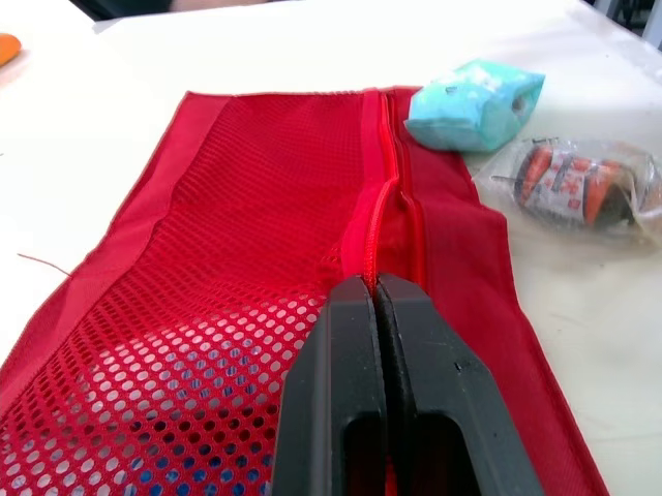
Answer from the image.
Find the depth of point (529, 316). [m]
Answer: The camera is 0.146m from point (529, 316).
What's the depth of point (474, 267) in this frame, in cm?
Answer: 14.3cm from the camera.
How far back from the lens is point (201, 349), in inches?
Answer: 4.8in.
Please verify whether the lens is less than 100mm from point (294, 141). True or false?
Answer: false
